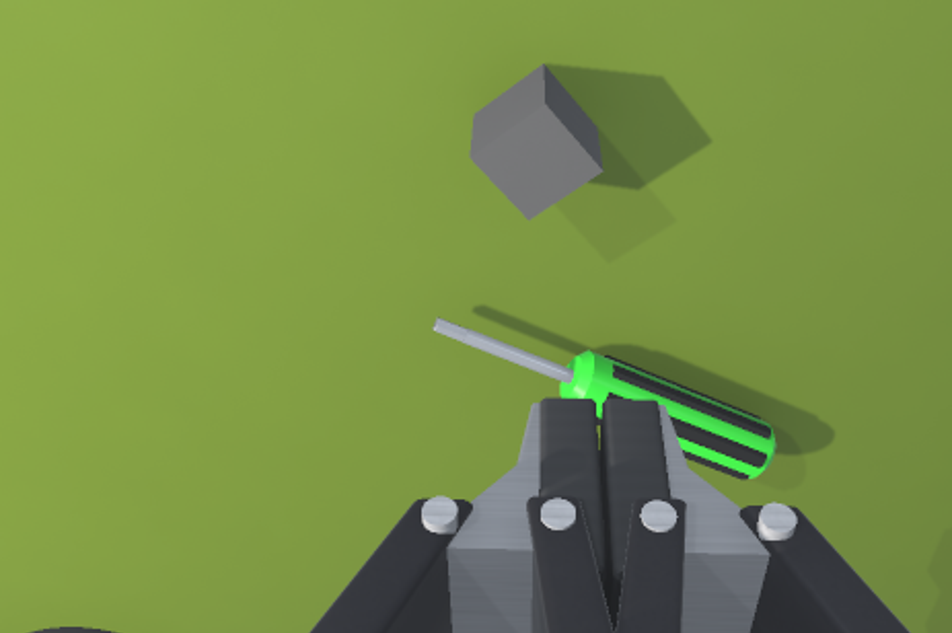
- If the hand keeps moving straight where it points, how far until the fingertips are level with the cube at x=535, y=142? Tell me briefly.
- About 11.3 cm.
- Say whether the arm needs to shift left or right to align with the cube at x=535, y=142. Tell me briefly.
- It's left for the cube at x=535, y=142.
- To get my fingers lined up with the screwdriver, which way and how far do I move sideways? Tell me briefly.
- 4.2 cm right.
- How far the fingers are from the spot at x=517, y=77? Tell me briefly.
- Around 13.9 cm, I'd say.
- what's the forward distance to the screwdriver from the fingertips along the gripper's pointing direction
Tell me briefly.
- The screwdriver is 12.1 cm ahead.
